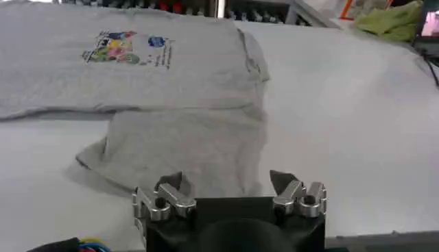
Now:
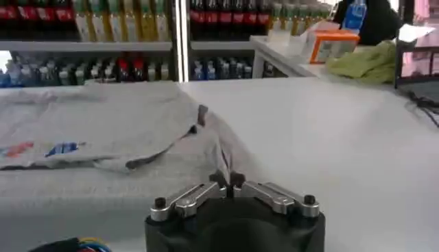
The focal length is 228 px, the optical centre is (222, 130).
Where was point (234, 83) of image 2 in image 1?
[269, 26]
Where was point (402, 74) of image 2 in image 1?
[423, 34]
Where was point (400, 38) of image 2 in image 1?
out of view
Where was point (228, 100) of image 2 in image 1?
[263, 37]
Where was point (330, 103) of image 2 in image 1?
[347, 49]
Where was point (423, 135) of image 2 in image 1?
[417, 79]
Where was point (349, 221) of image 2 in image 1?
[336, 112]
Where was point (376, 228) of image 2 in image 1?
[353, 117]
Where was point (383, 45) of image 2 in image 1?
[412, 5]
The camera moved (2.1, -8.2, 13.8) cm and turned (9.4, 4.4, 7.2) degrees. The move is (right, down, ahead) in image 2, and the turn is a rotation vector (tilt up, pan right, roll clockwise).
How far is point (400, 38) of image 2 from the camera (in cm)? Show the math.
In image 1: out of view, so can't triangulate
Estimated depth ≈ 52.9 cm
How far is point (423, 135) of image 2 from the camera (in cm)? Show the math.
In image 1: (417, 79)
Lens distortion: small
Corrected for the turn = (417, 79) rotated by (-9.4, -4.4, -7.2) degrees = (379, 98)
Shift in x = 379 − 423 = -44 px
Pixels from centre = 379 − 222 = 157 px
Depth = (focal length × move right − pixels from centre × move ahead) / shift = (228 × 2.1 − 157 × 13.8) / (-44) = (478.8 − 2166.6) / (-44) = -1687.8 / (-44) = 38.4 cm
